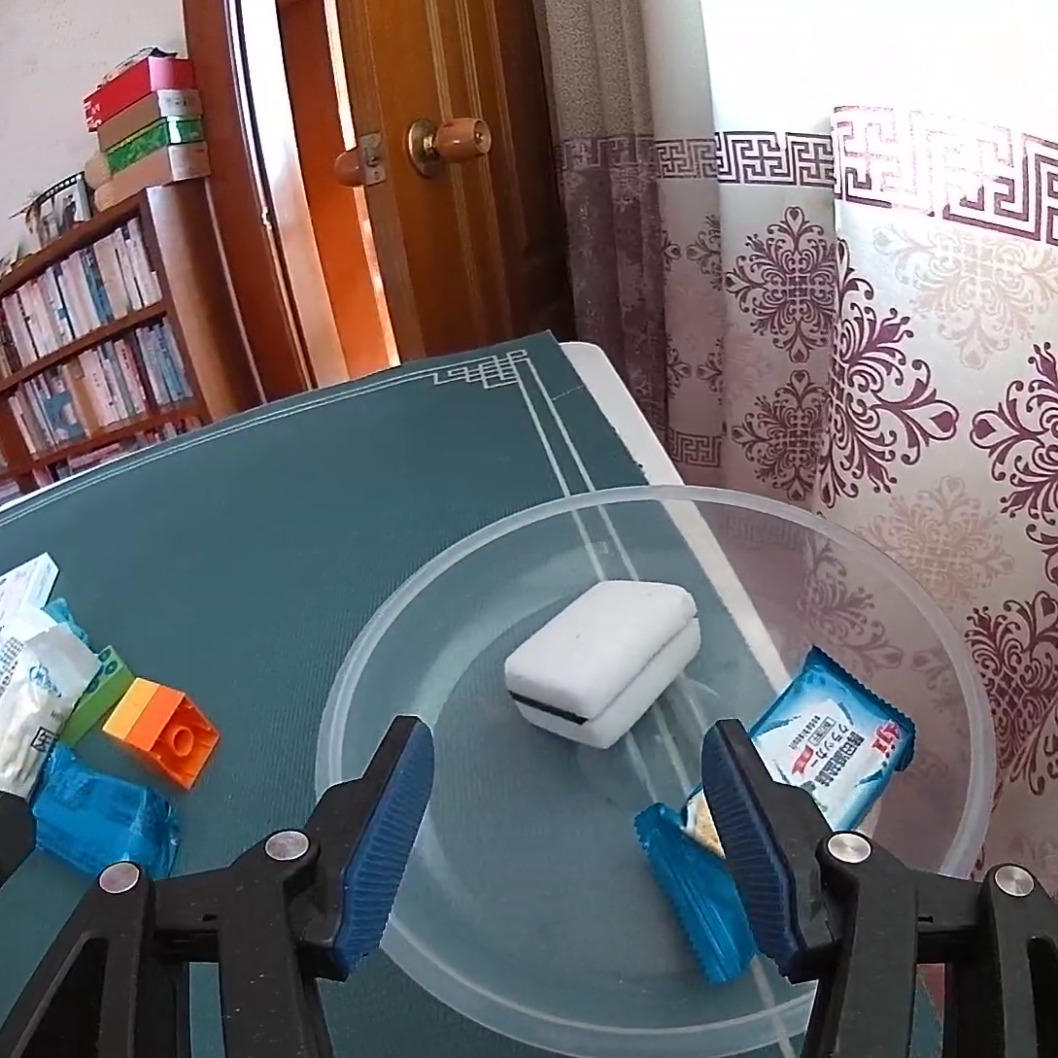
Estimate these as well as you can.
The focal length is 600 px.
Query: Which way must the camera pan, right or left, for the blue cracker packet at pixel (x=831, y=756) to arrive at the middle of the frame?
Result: right
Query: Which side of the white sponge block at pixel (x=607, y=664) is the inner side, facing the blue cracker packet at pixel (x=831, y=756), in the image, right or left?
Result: right
